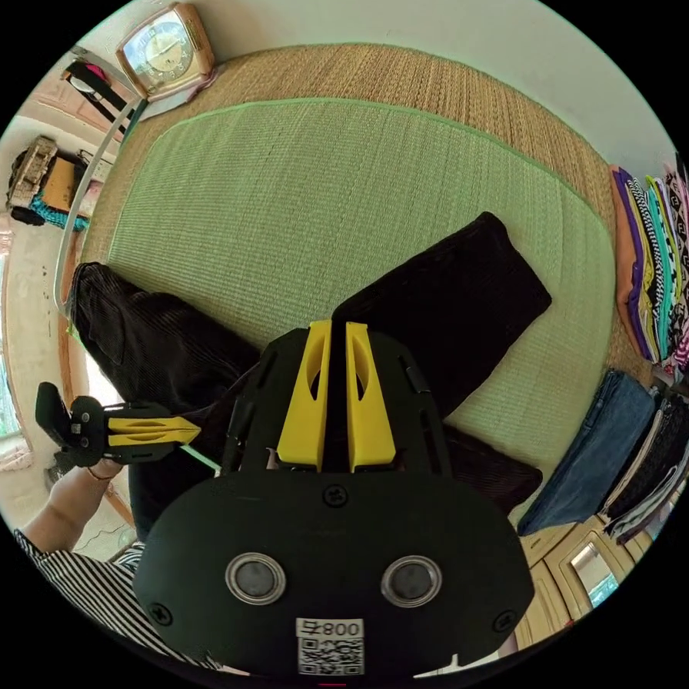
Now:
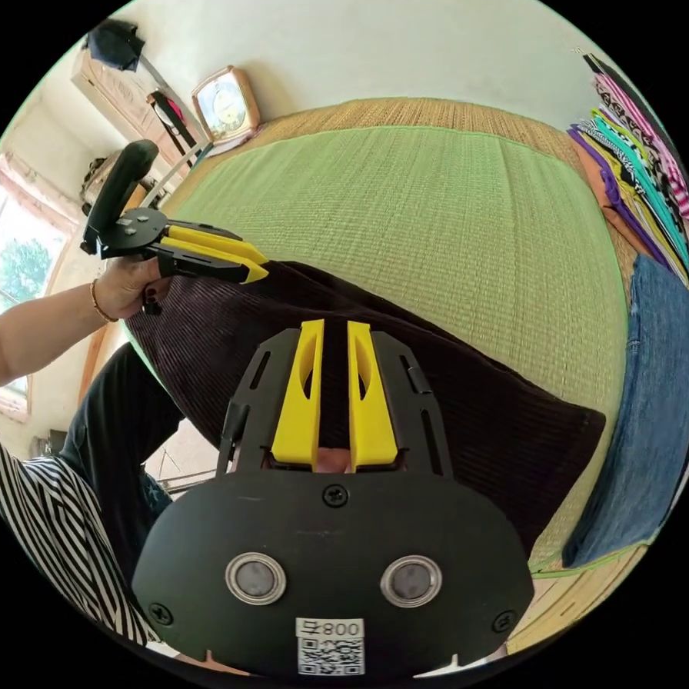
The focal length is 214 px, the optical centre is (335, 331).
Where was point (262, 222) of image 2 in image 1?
[275, 285]
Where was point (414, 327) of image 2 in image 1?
[458, 444]
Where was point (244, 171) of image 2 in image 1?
[209, 159]
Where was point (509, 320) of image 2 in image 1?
[516, 421]
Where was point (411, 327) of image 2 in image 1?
[456, 444]
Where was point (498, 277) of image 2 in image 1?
[521, 389]
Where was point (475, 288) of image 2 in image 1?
[503, 401]
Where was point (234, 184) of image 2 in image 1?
[197, 184]
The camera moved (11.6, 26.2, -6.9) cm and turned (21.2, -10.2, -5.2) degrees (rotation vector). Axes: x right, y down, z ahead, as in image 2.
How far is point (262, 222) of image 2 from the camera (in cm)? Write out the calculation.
Same point in image 1: (275, 285)
Lens distortion: too large to triangulate
Estimated depth ≈ 38.5 cm
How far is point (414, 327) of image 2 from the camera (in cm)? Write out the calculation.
Same point in image 1: (458, 444)
Lens distortion: too large to triangulate
Estimated depth ≈ 21.3 cm
